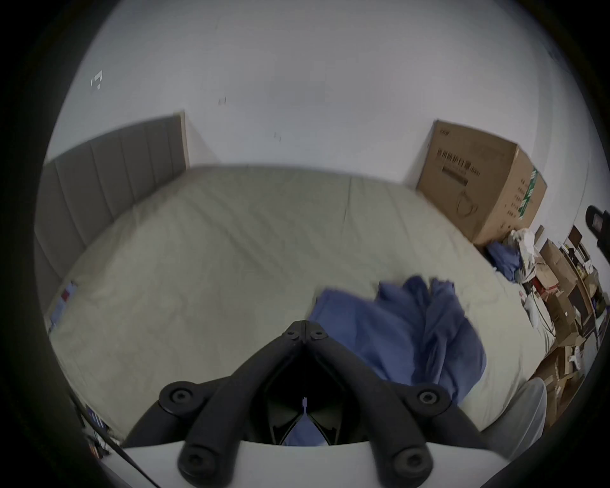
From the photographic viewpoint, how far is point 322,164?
98.8 cm

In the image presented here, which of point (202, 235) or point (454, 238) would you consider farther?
point (454, 238)

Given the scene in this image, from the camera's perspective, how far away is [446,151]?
71.2 centimetres

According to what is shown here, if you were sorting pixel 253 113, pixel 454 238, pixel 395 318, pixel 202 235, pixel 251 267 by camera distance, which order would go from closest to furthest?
pixel 395 318 → pixel 251 267 → pixel 202 235 → pixel 454 238 → pixel 253 113

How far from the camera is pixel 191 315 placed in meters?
0.254

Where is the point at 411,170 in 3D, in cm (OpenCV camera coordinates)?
(69.0, -48.4, 98.1)

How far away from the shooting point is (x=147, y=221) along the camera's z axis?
0.447 meters

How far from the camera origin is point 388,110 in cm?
75.7

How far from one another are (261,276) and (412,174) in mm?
1157

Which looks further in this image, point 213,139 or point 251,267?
point 213,139

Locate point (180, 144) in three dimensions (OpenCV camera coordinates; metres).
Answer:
(-0.736, -0.594, 0.787)

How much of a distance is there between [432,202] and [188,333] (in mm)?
1206

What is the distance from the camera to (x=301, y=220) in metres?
0.520

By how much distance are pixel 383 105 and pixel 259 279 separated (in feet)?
3.504

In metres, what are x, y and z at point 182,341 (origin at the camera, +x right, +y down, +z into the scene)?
(-0.196, 0.154, 0.215)

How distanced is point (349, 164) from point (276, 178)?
46.9 cm

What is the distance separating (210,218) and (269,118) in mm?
699

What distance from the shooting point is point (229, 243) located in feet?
1.342

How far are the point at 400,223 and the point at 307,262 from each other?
0.398 m

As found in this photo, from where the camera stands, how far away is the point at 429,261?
0.434 metres

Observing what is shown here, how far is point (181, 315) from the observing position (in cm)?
24.9

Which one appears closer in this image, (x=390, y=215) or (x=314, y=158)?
(x=390, y=215)

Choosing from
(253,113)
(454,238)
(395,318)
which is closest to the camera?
(395,318)
